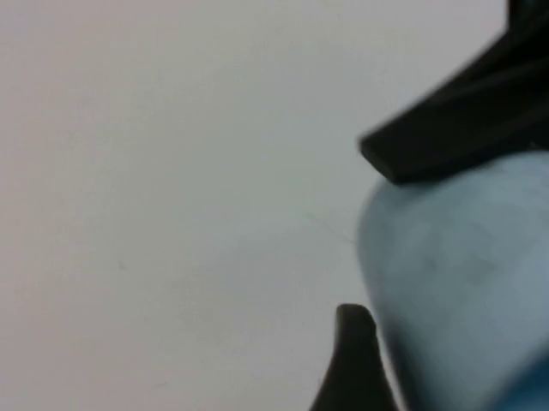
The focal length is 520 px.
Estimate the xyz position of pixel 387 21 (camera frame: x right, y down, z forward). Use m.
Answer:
(0.117, -0.200, 0.556)

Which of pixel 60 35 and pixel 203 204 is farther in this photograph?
pixel 203 204

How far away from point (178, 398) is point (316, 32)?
14.64 inches

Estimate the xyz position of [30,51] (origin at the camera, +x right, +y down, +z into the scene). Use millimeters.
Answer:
(-187, -121, 399)

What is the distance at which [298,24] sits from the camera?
19.93 inches

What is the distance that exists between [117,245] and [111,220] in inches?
0.86

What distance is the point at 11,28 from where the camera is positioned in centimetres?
39.2

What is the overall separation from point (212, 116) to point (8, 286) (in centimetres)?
21.8

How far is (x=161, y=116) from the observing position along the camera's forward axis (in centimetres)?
45.1

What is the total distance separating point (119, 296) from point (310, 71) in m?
0.278

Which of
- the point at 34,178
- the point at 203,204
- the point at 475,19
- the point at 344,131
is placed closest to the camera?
the point at 34,178

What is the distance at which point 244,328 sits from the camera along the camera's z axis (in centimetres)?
50.3

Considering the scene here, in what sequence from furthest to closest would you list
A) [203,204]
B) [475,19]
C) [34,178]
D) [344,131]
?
[475,19] > [344,131] > [203,204] > [34,178]

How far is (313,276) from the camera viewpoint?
0.537m

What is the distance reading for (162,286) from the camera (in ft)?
1.516

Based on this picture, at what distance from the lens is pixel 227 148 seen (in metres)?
0.482

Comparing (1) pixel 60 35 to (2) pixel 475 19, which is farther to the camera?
(2) pixel 475 19

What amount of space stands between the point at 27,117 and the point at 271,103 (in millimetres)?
211

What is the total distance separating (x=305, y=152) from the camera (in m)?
0.521

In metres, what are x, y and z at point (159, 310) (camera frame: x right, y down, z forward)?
(-0.103, 0.089, 0.463)

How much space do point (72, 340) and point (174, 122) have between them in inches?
7.93

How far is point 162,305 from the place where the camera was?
0.463 metres

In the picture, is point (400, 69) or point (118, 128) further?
point (400, 69)
